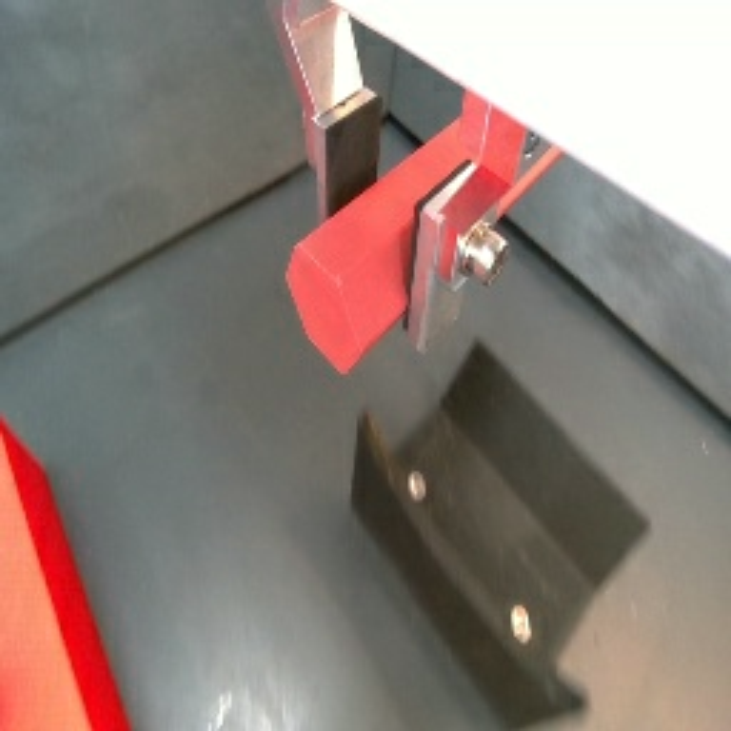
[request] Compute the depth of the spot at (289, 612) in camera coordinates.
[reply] 235 millimeters.
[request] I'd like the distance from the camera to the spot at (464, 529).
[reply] 254 millimeters.
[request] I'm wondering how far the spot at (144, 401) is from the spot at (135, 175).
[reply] 130 millimeters.
